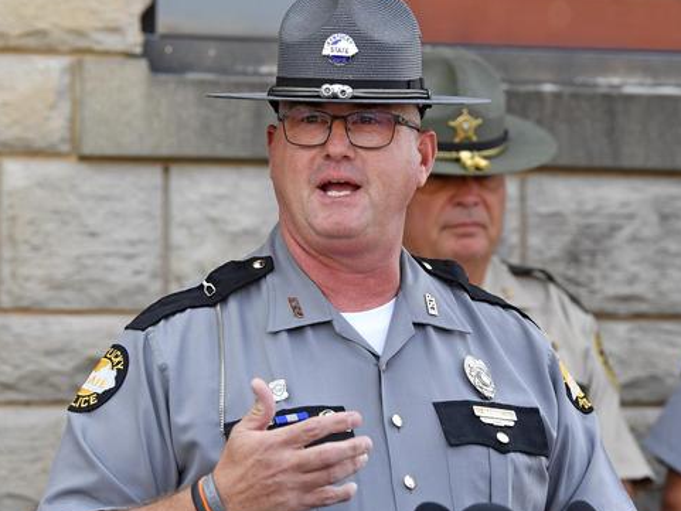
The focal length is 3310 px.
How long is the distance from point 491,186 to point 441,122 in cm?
24

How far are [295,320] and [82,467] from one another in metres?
0.66

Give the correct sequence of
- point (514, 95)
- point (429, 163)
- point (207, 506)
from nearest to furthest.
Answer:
point (207, 506)
point (429, 163)
point (514, 95)

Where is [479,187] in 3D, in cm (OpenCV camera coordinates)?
(40, -20, 956)

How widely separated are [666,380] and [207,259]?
71.2 inches

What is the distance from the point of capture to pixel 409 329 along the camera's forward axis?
6683 millimetres

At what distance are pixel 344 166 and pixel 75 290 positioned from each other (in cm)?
386

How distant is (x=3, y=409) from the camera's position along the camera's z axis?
1014 centimetres

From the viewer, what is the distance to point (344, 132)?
258 inches

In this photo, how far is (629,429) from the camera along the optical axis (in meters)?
11.1

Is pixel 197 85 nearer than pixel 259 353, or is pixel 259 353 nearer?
pixel 259 353

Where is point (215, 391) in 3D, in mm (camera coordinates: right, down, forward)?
(-233, 255, 6200)

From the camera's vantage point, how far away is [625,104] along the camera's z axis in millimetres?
11380

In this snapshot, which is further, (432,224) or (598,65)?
(598,65)

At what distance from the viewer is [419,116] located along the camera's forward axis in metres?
6.84

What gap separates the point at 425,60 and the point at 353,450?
4.57m

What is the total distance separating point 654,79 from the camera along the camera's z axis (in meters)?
12.0

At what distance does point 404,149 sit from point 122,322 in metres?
3.76

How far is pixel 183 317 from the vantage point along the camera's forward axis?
641 centimetres

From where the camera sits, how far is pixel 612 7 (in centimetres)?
1215

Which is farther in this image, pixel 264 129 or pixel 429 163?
pixel 264 129

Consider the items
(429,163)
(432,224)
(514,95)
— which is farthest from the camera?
(514,95)

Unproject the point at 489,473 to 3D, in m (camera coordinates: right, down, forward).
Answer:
(0.29, 0.43, 6.46)
